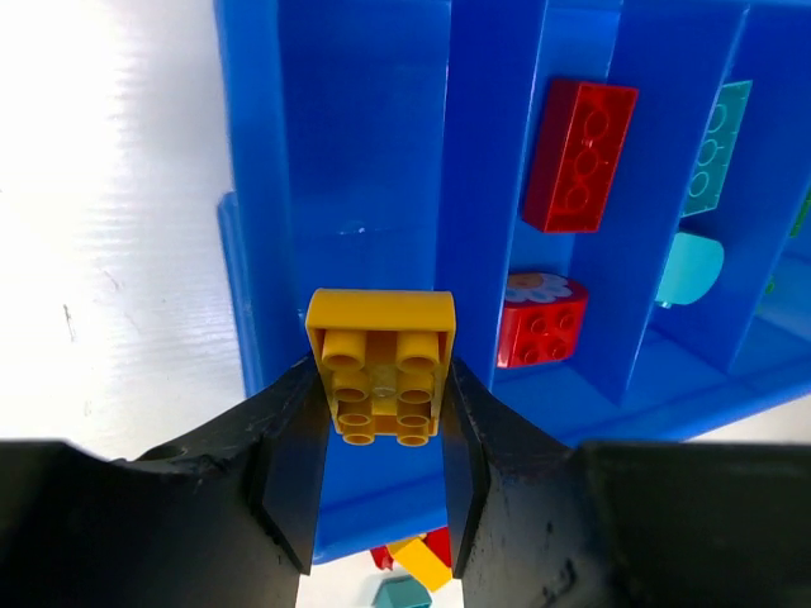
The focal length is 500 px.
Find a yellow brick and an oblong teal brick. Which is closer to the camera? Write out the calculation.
Yellow brick: pixel (382, 361), depth ~ 11.9 cm
Oblong teal brick: pixel (717, 145), depth ~ 24.3 cm
Comparison: 11.9 < 24.3
Closer to the camera: yellow brick
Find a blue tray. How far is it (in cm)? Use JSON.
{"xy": [366, 152], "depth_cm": 20.1}
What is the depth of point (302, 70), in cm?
17.7
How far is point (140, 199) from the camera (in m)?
0.181
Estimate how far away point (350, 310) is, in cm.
11.0
